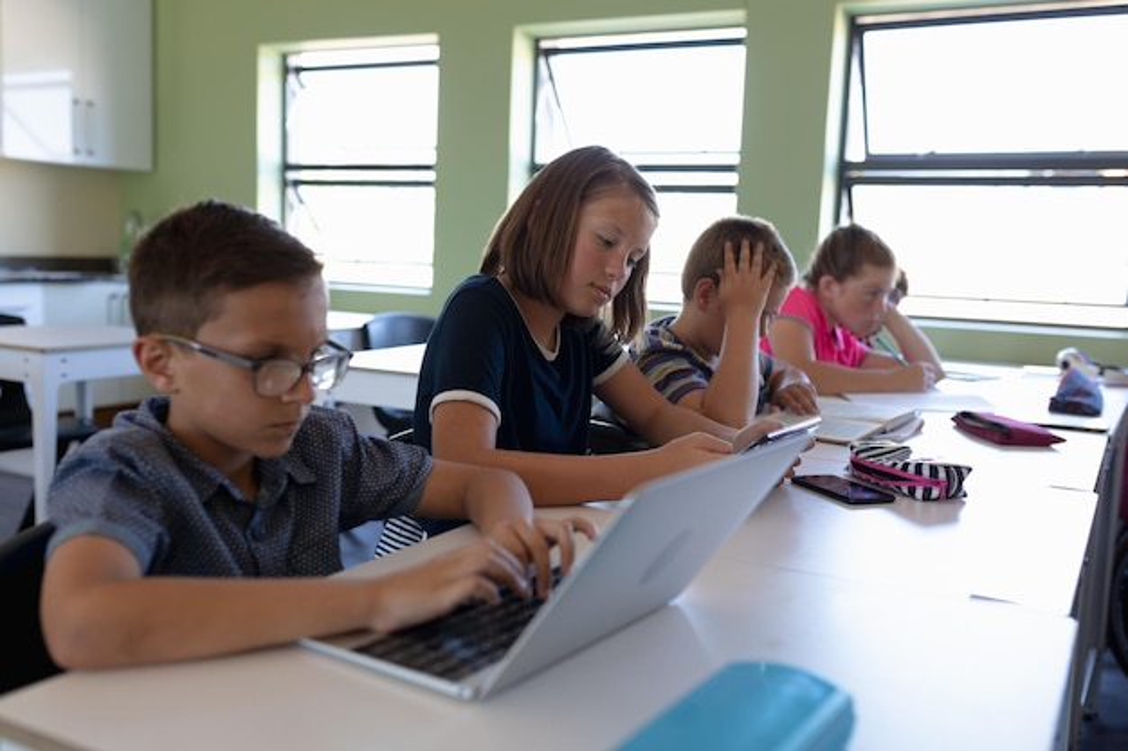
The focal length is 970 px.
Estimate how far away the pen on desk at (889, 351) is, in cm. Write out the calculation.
Edge pixels: (873, 340), (905, 362)
True span ≈ 13.6 cm
Span in the image = sqrt((905 - 873)^2 + (362 - 340)^2) = 39 px
Distance = focal length * true span / span in the image = 970 * 13.6 / 39 = 338.3 cm
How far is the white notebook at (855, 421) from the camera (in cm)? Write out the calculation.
Edge pixels: (769, 414), (919, 415)
True span ≈ 30.4 cm
Span in the image = sqrt((919 - 769)^2 + (415 - 414)^2) = 150 px
Distance = focal length * true span / span in the image = 970 * 30.4 / 150 = 196.6 cm
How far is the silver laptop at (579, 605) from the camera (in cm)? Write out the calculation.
Edge pixels: (322, 653), (806, 432)
True span ≈ 38.5 cm
Span in the image = sqrt((806 - 322)^2 + (653 - 432)^2) = 532 px
Distance = focal length * true span / span in the image = 970 * 38.5 / 532 = 70.2 cm
